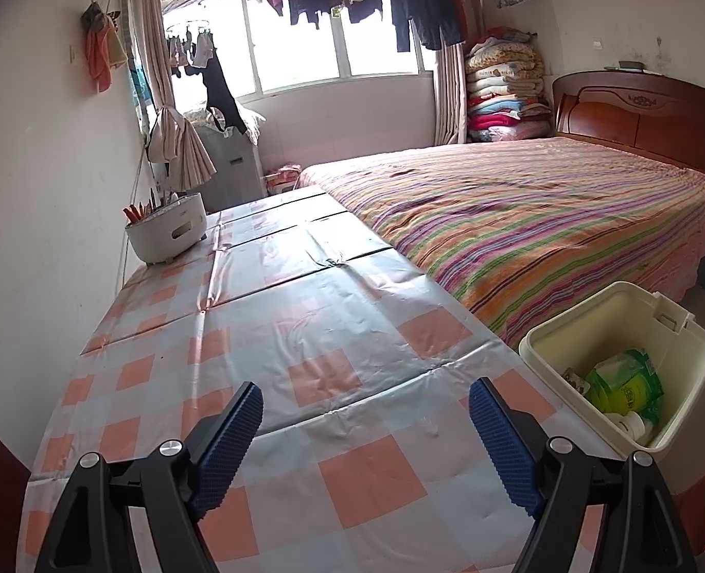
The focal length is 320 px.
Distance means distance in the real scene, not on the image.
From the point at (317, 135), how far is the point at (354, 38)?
approximately 1.02 m
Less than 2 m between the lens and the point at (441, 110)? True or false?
false
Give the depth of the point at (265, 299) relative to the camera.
approximately 0.41 m
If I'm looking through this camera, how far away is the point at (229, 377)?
approximately 0.29 m
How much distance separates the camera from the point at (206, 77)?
approximately 1.42 m
